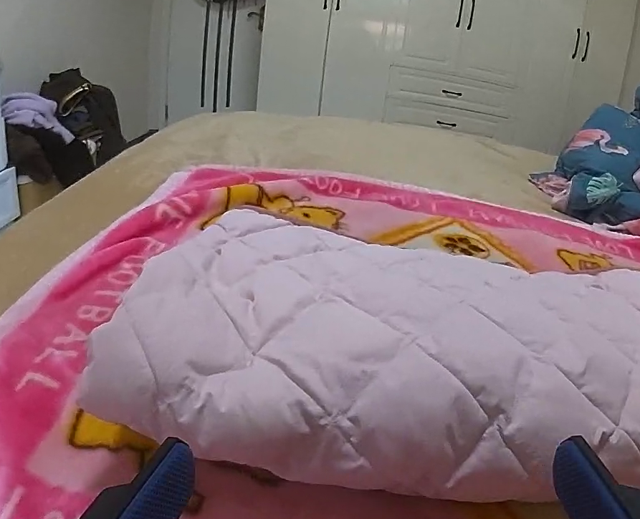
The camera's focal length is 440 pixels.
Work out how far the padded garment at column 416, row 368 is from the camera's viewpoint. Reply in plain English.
From the lens, the padded garment at column 416, row 368 is about 25.5 centimeters away.
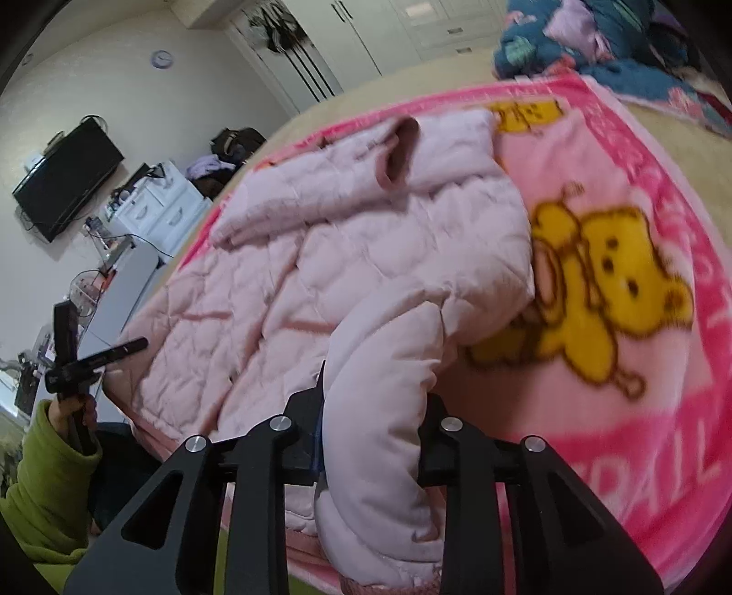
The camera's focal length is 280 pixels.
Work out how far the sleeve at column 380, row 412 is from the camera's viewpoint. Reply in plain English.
From the lens, the sleeve at column 380, row 412 is about 7.3 centimeters away.
